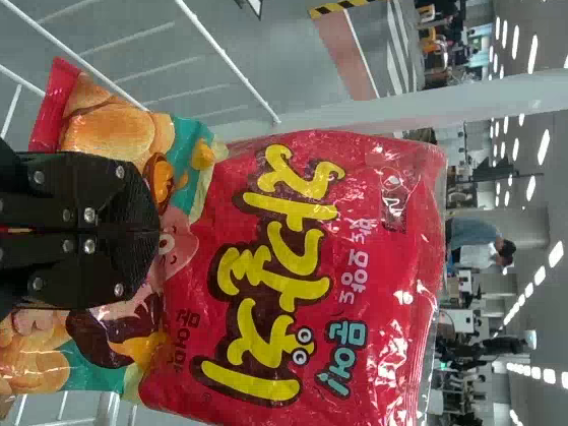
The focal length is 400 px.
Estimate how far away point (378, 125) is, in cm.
23.0
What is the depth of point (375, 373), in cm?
16.9
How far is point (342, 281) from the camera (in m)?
0.177
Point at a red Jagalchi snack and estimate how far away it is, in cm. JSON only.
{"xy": [301, 306], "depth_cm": 17.6}
